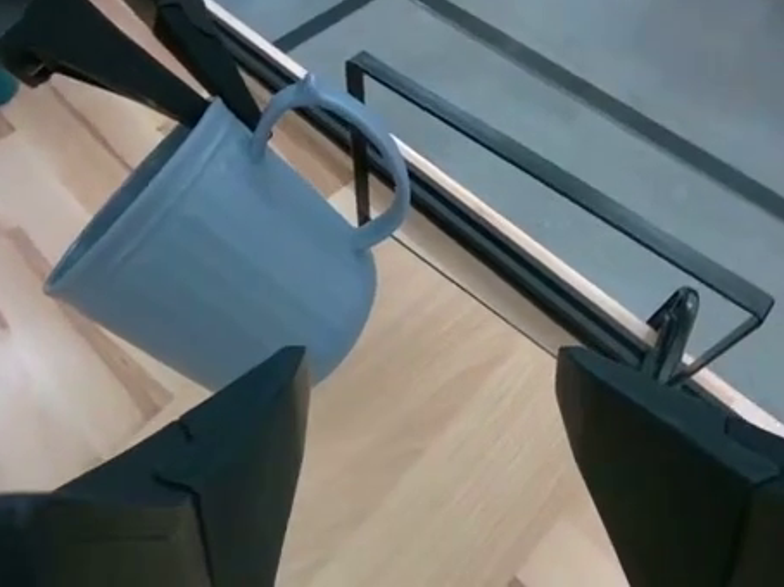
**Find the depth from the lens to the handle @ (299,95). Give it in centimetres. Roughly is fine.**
17 cm.

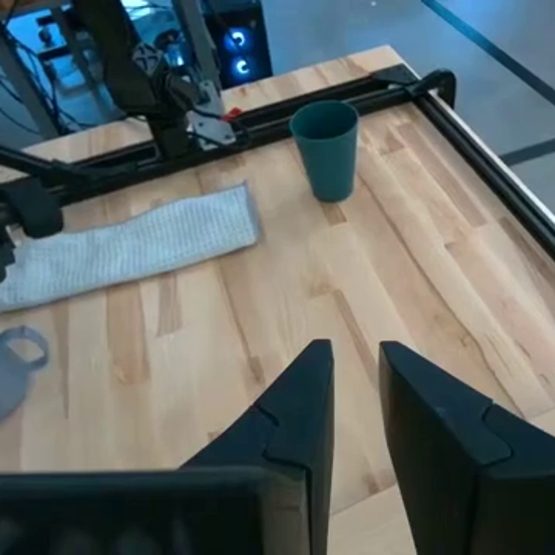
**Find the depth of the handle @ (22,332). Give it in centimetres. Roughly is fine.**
50 cm.

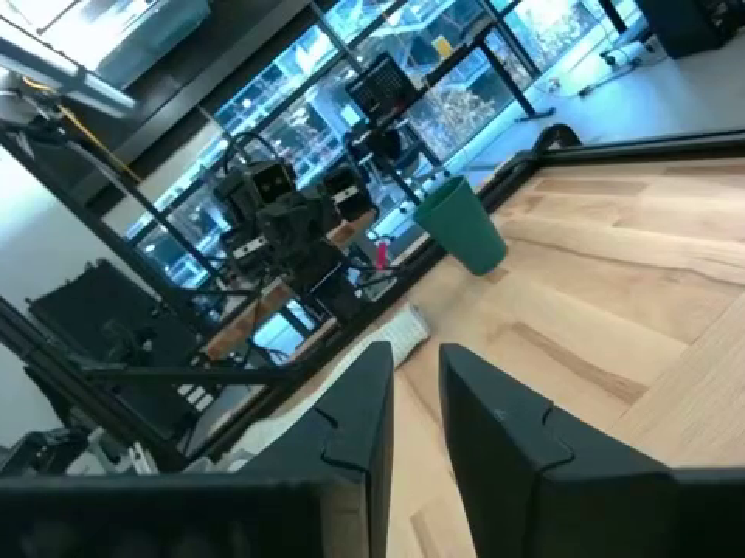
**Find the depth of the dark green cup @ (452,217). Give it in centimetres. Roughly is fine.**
59 cm.

